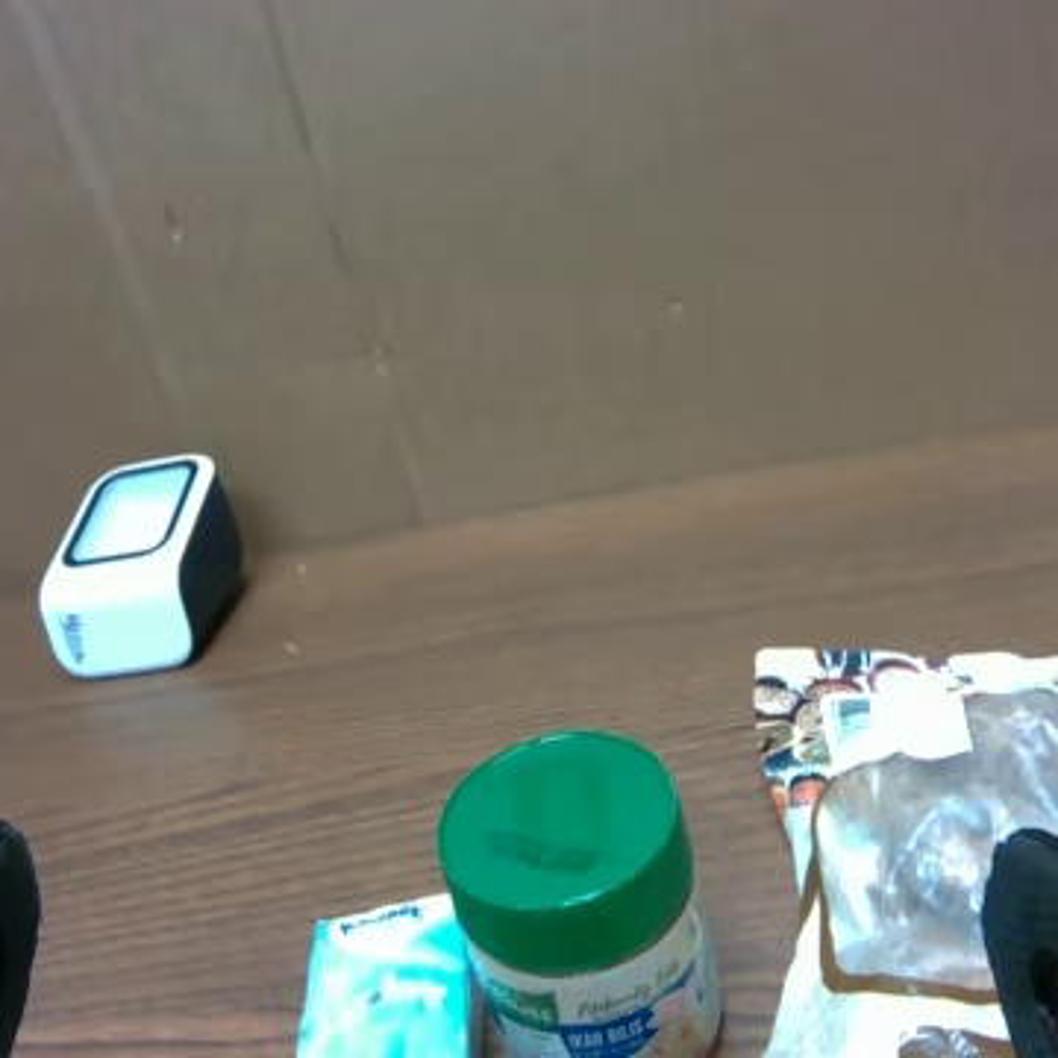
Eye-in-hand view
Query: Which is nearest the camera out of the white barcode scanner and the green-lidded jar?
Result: The green-lidded jar.
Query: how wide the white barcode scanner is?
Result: 4 in.
